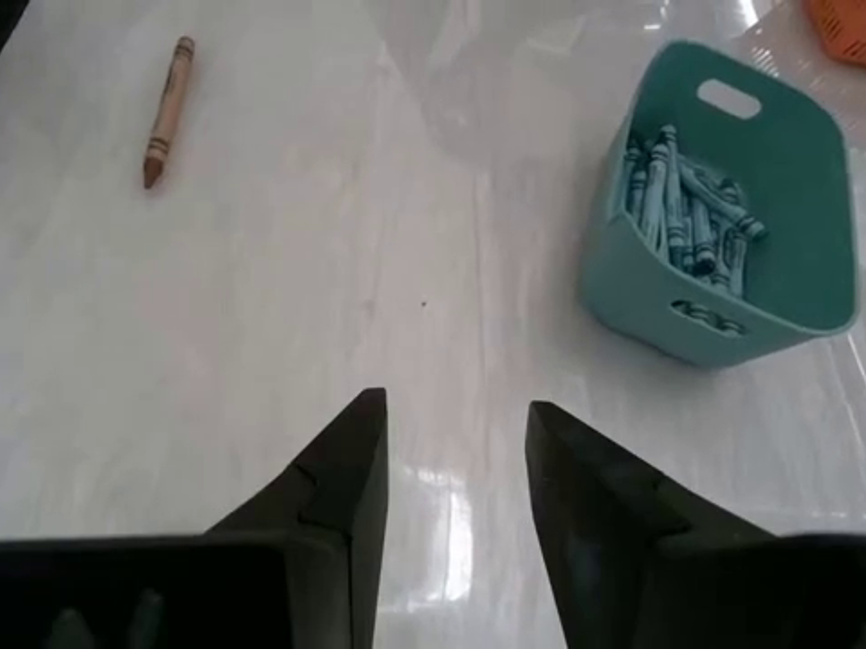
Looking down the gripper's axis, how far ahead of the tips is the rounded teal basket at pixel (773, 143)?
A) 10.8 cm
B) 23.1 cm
B) 23.1 cm
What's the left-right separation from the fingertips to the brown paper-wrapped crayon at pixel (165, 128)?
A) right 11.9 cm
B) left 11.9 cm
B) left 11.9 cm
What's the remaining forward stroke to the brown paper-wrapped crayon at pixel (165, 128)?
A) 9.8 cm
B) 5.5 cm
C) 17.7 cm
C) 17.7 cm
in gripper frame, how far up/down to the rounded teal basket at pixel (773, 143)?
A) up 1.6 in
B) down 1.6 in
A) up 1.6 in
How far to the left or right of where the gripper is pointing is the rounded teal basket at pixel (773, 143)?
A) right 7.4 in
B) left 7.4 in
A) right 7.4 in
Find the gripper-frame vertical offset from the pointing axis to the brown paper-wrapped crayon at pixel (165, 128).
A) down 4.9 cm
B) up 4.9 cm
B) up 4.9 cm
